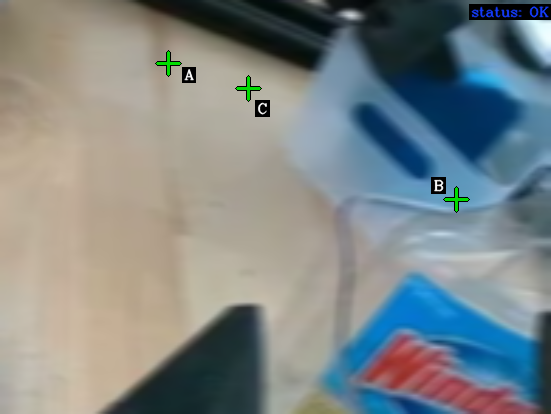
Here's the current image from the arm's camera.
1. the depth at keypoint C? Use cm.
53.8 cm
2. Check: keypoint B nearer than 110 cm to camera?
yes
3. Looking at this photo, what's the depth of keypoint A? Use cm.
50.7 cm
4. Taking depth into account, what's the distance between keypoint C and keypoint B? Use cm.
16.5 cm
